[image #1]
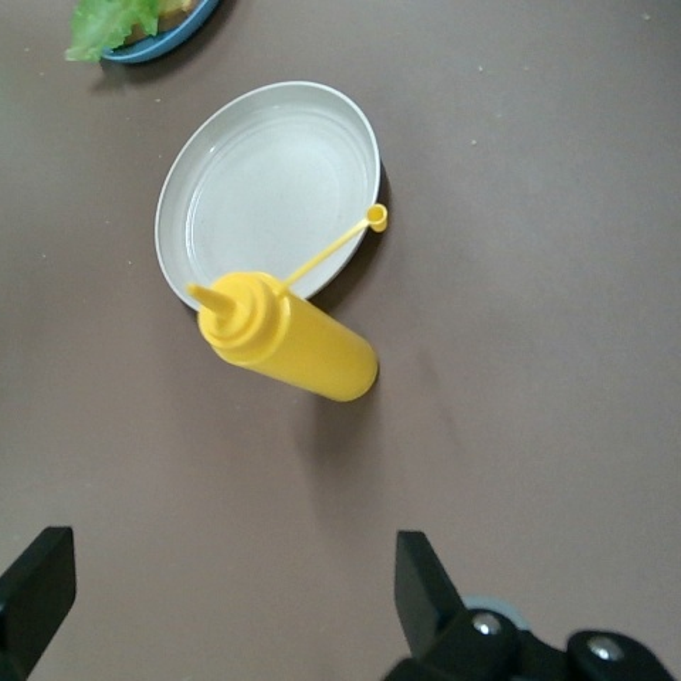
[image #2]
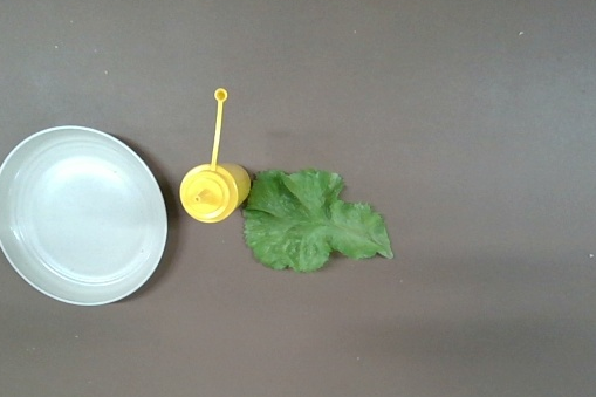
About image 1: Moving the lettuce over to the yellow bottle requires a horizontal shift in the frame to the right.
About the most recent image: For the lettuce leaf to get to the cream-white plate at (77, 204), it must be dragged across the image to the left.
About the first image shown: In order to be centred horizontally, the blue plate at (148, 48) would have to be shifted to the right.
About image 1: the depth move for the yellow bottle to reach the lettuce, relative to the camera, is farther
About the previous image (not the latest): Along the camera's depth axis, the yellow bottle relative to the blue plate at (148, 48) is closer.
